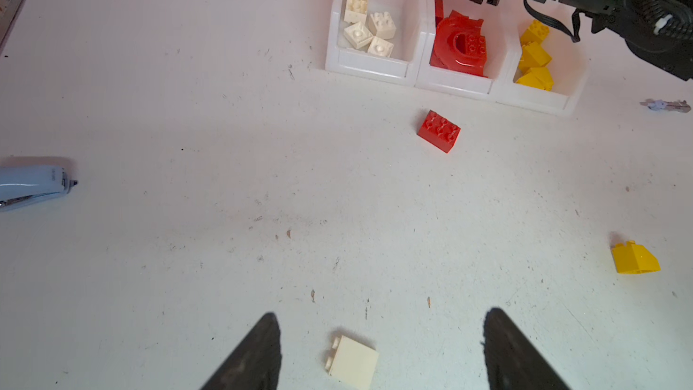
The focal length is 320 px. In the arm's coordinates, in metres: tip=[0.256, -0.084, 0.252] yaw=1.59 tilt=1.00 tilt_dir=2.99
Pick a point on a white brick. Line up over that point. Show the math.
White brick: pixel (354, 363)
Spot straight below the gripper: (314, 339)
Gap right in the picture ≈ 0.036 m
Gap up in the picture ≈ -0.018 m
Picture right, in the arm's axes = (cos(yaw), sin(yaw)) = (cos(1.59), sin(1.59)) = (-0.019, 1.000)
Picture up, in the arm's axes = (-sin(yaw), cos(yaw)) = (-1.000, -0.019)
Move = gap right × picture right + gap up × picture up = 0.036 × (-0.019, 1.000) + (-0.018) × (-1.000, -0.019) = (0.017, 0.036) m
Goal = tip + move = (0.256, -0.084) + (0.017, 0.036) = (0.273, -0.048) m
Length of the move = √(0.017² + 0.036²) = 0.040 m
Lined up to begin with (within 0.02 m)? 0.040 ≥ 0.02, so no
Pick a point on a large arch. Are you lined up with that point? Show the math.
Large arch: pixel (452, 47)
Spot straight below the gripper: (314, 339)
Gap right in the picture ≈ 0.157 m
Gap up in the picture ≈ 0.339 m
Picture right, in the arm's axes = (cos(yaw), sin(yaw)) = (cos(1.59), sin(1.59)) = (-0.019, 1.000)
Picture up, in the arm's axes = (-sin(yaw), cos(yaw)) = (-1.000, -0.019)
Move = gap right × picture right + gap up × picture up = 0.157 × (-0.019, 1.000) + 0.339 × (-1.000, -0.019) = (-0.342, 0.151) m
Goal = tip + move = (0.256, -0.084) + (-0.342, 0.151) = (-0.086, 0.067) m
Length of the move = √((-0.342)² + 0.151²) = 0.374 m
Lined up (within 0.02 m)? 0.374 ≥ 0.02, so no
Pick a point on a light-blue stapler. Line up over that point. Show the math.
Light-blue stapler: pixel (16, 186)
Spot straight below the gripper: (314, 339)
Gap right in the picture ≈ -0.262 m
Gap up in the picture ≈ 0.107 m
Picture right, in the arm's axes = (cos(yaw), sin(yaw)) = (cos(1.59), sin(1.59)) = (-0.019, 1.000)
Picture up, in the arm's axes = (-sin(yaw), cos(yaw)) = (-1.000, -0.019)
Move = gap right × picture right + gap up × picture up = -0.262 × (-0.019, 1.000) + 0.107 × (-1.000, -0.019) = (-0.102, -0.264) m
Goal = tip + move = (0.256, -0.084) + (-0.102, -0.264) = (0.154, -0.348) m
Length of the move = √((-0.102)² + (-0.264)²) = 0.283 m
Lined up to begin with (within 0.02 m)? 0.283 ≥ 0.02, so no
